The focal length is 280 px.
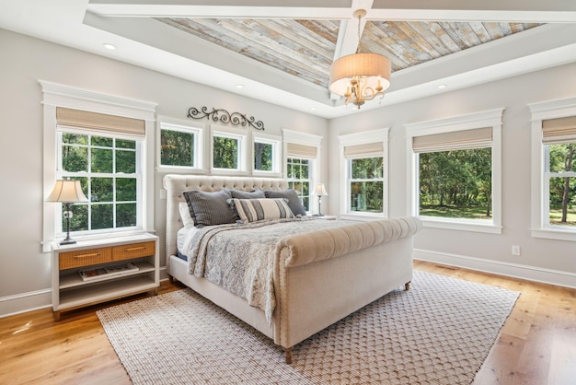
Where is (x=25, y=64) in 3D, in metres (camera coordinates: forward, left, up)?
(2.60, 2.47, 1.20)

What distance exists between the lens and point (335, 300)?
215cm

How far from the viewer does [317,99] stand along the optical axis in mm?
4660

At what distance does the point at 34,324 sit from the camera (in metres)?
2.35

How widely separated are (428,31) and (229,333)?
142 inches

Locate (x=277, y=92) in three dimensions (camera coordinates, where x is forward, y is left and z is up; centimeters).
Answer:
(421, 16, 151)

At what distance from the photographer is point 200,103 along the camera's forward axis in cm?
382

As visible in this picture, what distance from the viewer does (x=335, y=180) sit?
5.67 meters

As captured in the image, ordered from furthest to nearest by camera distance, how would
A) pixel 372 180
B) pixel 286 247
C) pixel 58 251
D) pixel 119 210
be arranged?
pixel 372 180
pixel 119 210
pixel 58 251
pixel 286 247

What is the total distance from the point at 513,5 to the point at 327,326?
316 centimetres

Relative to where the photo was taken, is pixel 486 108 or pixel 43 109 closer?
pixel 43 109

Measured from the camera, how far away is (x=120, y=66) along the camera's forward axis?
3.15m

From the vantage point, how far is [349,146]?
538cm

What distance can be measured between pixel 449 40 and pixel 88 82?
13.2 ft

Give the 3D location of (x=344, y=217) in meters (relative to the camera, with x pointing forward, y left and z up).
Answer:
(5.54, -1.12, -0.50)

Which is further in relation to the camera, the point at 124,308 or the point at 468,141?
the point at 468,141

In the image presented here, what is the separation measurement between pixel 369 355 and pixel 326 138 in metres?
4.40

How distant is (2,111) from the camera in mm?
2497

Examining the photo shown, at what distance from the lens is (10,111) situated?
2.54 metres

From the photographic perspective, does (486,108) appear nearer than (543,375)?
No

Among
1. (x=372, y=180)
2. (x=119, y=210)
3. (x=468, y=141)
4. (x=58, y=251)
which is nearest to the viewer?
(x=58, y=251)

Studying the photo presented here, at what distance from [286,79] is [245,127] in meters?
0.95

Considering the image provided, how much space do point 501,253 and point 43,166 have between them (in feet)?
17.7
